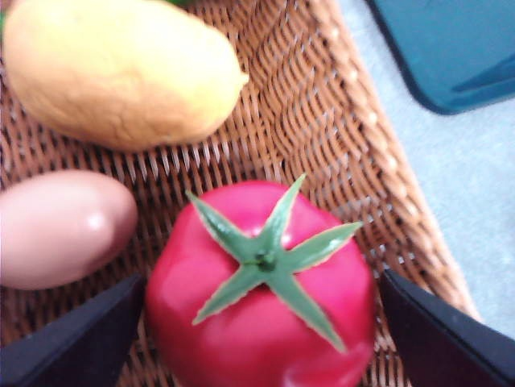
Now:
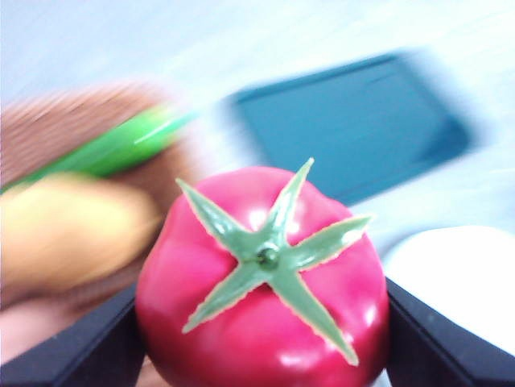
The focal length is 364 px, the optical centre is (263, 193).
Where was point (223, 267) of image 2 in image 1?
moved
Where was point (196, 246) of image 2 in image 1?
moved
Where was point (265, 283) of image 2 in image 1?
moved
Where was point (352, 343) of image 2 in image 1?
moved
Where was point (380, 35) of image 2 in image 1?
out of view
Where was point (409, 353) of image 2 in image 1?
on the gripper
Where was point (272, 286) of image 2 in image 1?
moved
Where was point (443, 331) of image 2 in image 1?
on the gripper
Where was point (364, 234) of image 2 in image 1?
moved
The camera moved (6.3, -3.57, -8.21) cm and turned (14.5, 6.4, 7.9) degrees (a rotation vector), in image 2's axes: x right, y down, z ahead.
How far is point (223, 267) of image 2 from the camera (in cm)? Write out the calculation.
In image 1: it moved, so can't triangulate
Estimated depth ≈ 10.2 cm
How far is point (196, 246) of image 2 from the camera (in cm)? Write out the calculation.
In image 1: it moved, so can't triangulate
Estimated depth ≈ 10.7 cm
